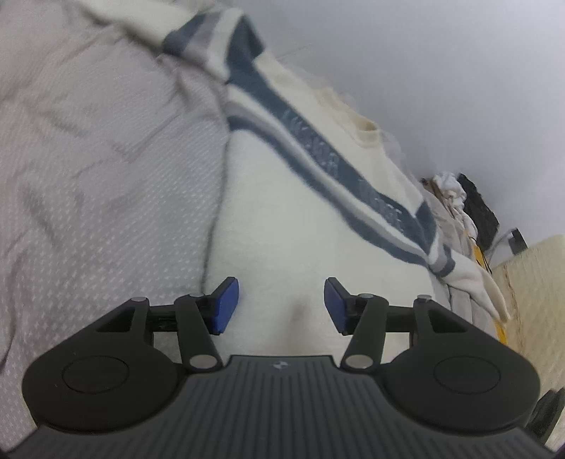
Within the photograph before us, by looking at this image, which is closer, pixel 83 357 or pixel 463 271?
pixel 83 357

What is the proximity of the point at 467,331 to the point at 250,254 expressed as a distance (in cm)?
16.2

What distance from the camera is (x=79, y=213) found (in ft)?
0.46

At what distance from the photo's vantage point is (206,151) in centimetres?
22.6

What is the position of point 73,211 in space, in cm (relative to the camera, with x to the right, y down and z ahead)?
(-14.1, -0.9, 13.7)

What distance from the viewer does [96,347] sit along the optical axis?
5.5 centimetres

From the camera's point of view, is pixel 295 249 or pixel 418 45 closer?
pixel 295 249

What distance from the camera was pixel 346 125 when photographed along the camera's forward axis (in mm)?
537

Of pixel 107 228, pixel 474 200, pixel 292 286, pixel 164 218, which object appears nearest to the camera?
pixel 107 228

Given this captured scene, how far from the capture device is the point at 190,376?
5.3 centimetres

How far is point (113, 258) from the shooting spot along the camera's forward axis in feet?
0.45

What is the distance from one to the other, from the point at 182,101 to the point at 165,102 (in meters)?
0.02

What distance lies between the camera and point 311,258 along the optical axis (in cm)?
25.3

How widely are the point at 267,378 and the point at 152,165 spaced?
20.1 centimetres

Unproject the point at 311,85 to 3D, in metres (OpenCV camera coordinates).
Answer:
(0.071, -0.346, 0.585)

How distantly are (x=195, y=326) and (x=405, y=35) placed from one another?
4.155 ft

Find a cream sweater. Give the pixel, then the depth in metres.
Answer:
(283, 212), 0.248 metres

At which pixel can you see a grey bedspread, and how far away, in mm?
[88,177], 161 mm

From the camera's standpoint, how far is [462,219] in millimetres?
977
